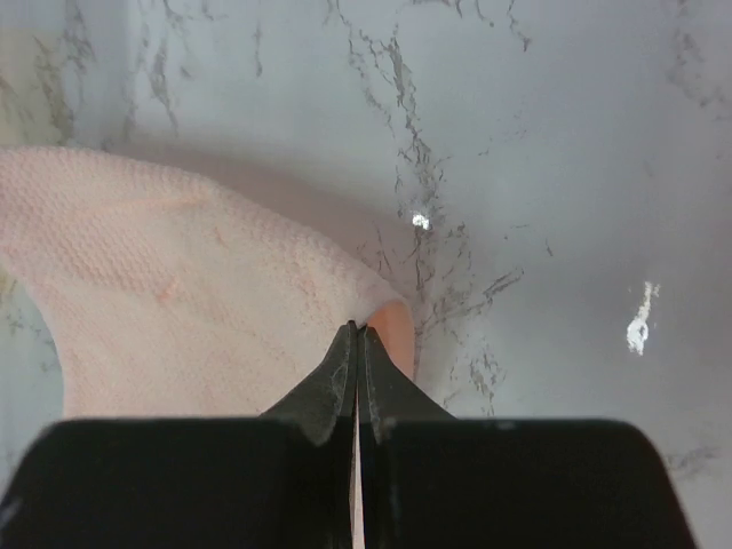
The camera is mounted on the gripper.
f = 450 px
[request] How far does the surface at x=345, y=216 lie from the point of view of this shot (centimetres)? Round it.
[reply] roughly 21 centimetres
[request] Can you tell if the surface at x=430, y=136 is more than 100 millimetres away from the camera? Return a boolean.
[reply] true
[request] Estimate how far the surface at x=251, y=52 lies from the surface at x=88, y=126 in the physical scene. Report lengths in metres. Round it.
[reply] roughly 0.14 metres
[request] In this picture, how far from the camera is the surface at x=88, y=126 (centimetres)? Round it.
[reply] roughly 29 centimetres
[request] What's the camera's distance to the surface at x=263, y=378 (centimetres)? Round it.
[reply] roughly 24 centimetres
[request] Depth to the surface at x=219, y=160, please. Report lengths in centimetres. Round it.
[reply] roughly 24 centimetres
